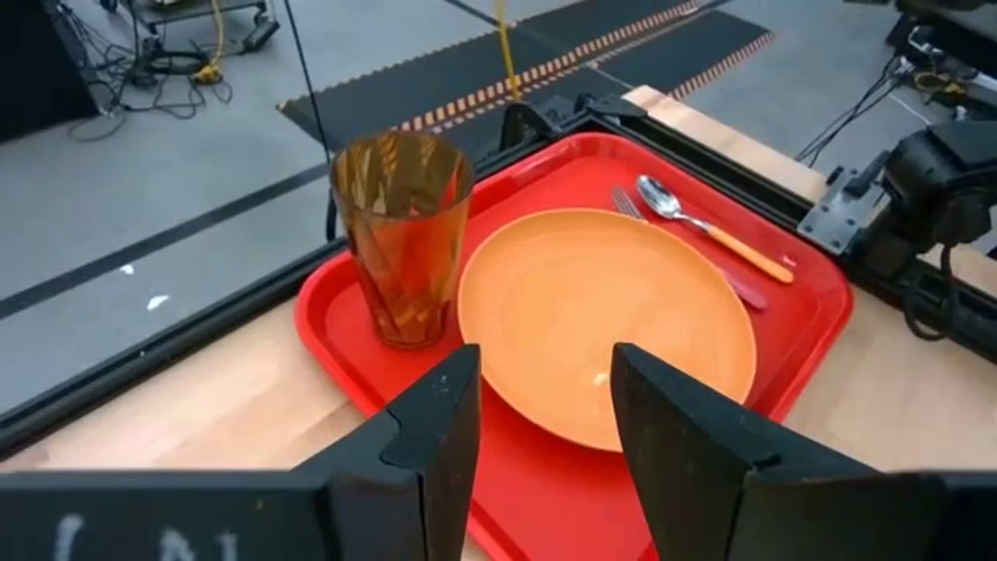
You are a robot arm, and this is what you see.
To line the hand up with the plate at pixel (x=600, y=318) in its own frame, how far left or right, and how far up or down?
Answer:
Go 0.076 m to the right and 0.126 m down.
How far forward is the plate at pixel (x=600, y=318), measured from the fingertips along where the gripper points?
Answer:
Around 0.316 m to go.
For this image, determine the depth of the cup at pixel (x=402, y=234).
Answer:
It's about 0.305 m away.
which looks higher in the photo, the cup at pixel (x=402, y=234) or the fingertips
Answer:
The cup at pixel (x=402, y=234) is higher in the photo.
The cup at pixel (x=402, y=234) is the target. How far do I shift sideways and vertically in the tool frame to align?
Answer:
The alignment correction needed for the cup at pixel (x=402, y=234) in the end effector's frame is 0.071 m to the left and 0.020 m down.
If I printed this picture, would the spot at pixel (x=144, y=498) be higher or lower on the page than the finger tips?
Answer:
In the picture, the spot at pixel (x=144, y=498) appears lower than the finger tips.
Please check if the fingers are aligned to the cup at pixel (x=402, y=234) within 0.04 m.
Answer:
no
